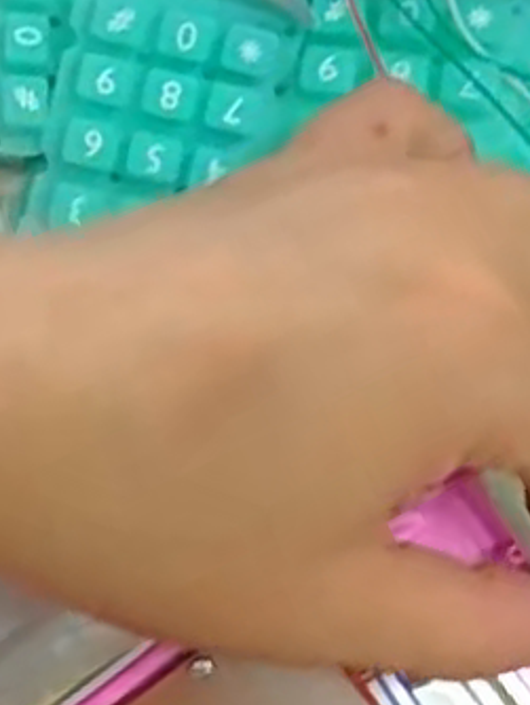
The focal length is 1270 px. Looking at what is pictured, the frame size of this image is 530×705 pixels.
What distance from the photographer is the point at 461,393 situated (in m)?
0.18

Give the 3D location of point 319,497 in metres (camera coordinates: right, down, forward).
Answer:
(0.007, 0.020, 0.179)

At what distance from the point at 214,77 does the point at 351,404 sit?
122 millimetres

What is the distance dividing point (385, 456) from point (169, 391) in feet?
0.10

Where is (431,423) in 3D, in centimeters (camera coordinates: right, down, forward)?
(2.3, 1.0, 18.1)

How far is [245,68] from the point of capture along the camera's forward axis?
0.28 meters

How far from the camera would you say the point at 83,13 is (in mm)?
272

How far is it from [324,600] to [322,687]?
54 millimetres

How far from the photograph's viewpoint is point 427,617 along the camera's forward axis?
20.7 cm

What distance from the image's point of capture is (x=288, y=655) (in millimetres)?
195

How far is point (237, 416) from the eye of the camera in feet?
0.58

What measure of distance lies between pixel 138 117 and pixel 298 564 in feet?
0.42

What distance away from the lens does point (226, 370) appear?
0.18 metres

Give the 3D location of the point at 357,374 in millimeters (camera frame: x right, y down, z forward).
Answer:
(13, 3, 179)

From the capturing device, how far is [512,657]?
0.22 m

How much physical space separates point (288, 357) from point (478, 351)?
27 millimetres

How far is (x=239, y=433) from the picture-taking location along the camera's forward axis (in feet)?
0.58
